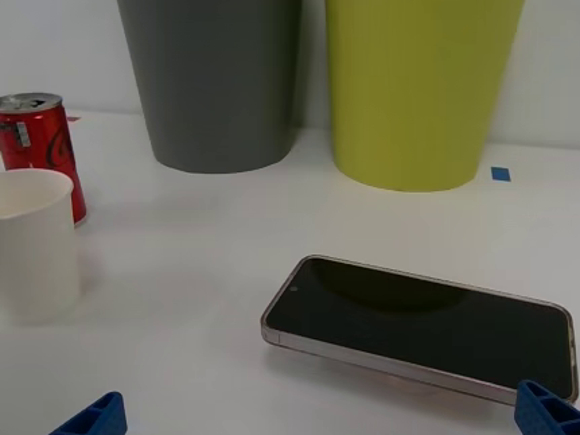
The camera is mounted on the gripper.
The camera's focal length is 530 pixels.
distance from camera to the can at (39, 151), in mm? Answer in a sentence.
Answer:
The can at (39, 151) appears at a camera distance of 398 millimetres.
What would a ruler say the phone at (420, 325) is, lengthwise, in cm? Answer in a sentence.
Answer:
Lengthwise, the phone at (420, 325) comes in at around 16.3 centimetres.
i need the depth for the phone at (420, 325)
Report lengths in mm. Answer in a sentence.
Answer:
From where the picture was taken, the phone at (420, 325) is about 285 millimetres away.
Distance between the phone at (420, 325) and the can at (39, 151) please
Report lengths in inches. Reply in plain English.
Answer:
Straight-line distance, the phone at (420, 325) to the can at (39, 151): 12.3 inches.
